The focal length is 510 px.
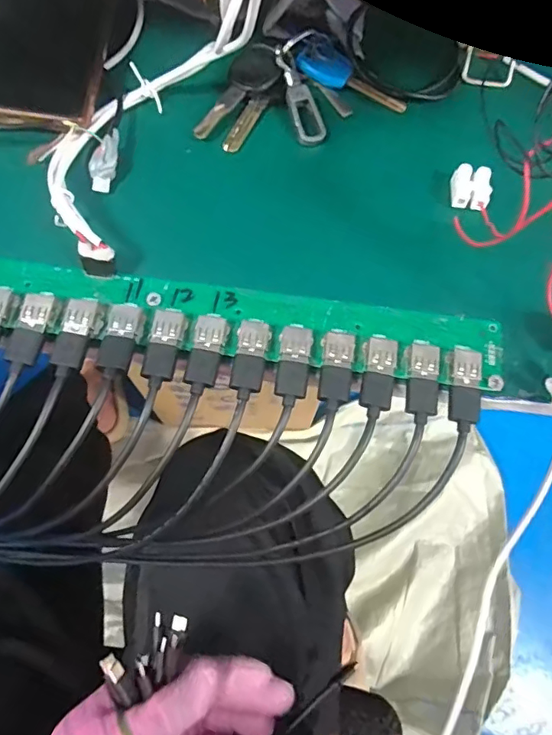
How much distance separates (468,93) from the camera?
0.302m

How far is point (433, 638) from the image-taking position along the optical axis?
85.7cm

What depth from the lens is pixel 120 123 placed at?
0.280 m

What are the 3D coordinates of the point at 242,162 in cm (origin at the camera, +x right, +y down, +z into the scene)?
(-1.8, -11.3, 28.3)

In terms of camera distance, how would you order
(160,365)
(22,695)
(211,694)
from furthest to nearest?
(22,695)
(211,694)
(160,365)

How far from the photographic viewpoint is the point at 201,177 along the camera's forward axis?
0.917ft

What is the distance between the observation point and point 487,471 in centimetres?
89.6

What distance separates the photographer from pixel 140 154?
0.277 m

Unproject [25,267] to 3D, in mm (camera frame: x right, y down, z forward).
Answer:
(-120, -48, 245)

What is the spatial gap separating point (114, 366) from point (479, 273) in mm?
187

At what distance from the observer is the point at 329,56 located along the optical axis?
0.296 m

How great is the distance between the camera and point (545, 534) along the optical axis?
0.911 m

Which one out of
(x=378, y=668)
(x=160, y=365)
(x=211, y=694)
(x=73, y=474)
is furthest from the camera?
(x=378, y=668)

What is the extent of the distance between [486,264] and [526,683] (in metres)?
0.874

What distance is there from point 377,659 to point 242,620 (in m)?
0.600

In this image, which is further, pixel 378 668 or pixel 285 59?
pixel 378 668

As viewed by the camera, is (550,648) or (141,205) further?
(550,648)

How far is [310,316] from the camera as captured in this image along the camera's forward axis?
0.247 metres

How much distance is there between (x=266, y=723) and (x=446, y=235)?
29.1 centimetres

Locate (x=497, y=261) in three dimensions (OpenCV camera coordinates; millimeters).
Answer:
(113, -54, 263)

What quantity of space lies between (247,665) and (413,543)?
2.206 feet

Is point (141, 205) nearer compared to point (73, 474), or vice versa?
point (141, 205)

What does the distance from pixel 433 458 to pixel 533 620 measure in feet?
1.041
